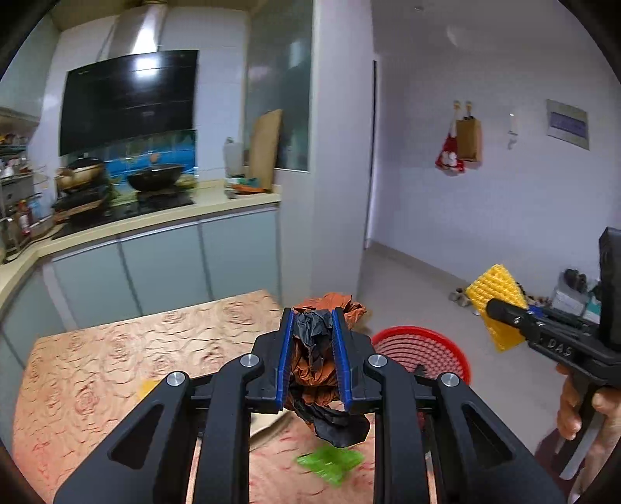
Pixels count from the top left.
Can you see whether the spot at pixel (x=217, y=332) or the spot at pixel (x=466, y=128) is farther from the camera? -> The spot at pixel (x=466, y=128).
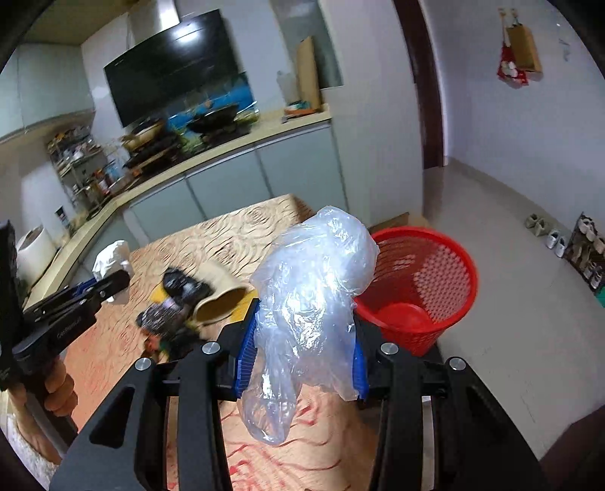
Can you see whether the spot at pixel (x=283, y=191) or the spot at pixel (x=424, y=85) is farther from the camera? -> The spot at pixel (x=424, y=85).
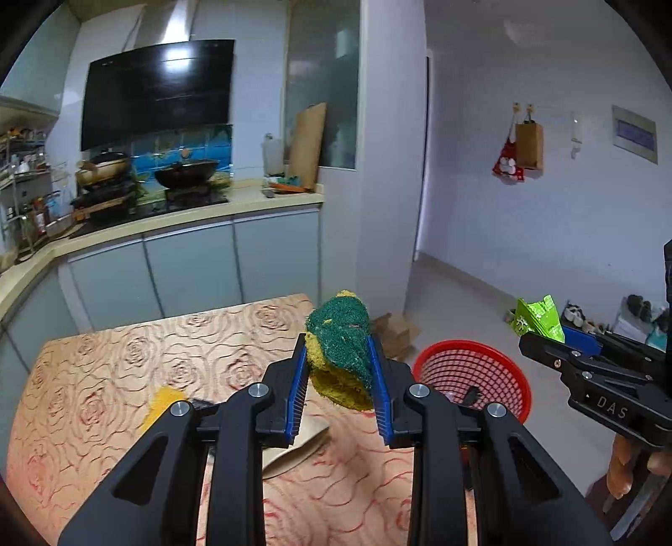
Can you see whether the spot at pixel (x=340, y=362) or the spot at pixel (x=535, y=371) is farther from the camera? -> The spot at pixel (x=535, y=371).
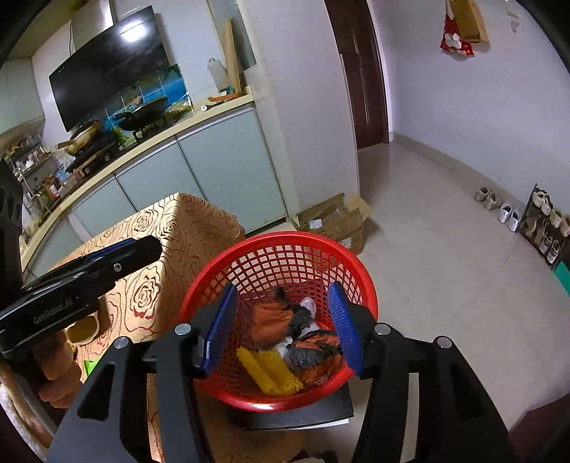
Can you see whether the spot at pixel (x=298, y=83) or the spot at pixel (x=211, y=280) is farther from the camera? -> The spot at pixel (x=298, y=83).
